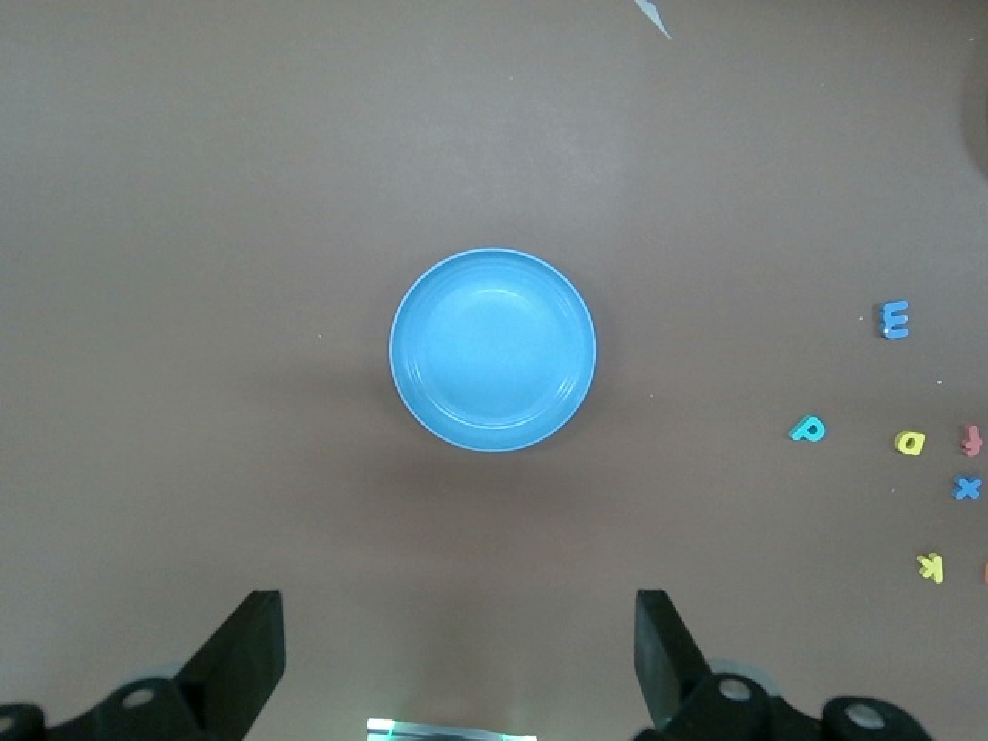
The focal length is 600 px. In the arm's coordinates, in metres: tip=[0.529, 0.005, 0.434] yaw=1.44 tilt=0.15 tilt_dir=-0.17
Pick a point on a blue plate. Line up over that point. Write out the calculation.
Blue plate: at (491, 331)
Spot straight below the gripper: (490, 336)
Gap right in the picture ≈ 0.001 m
Gap up in the picture ≈ 0.006 m
Picture right, in the arm's axes = (cos(yaw), sin(yaw)) = (cos(1.44), sin(1.44)) = (0.130, 0.991)
Picture up, in the arm's axes = (-sin(yaw), cos(yaw)) = (-0.991, 0.130)
Move = gap right × picture right + gap up × picture up = 0.001 × (0.130, 0.991) + 0.006 × (-0.991, 0.130) = (-0.006, 0.002) m
Target = tip + move = (0.529, 0.005) + (-0.006, 0.002) = (0.523, 0.007) m
Length of the move = √((-0.006)² + 0.002²) = 0.006 m
Lined up before the move (within 0.02 m)? 0.006 < 0.02, so yes
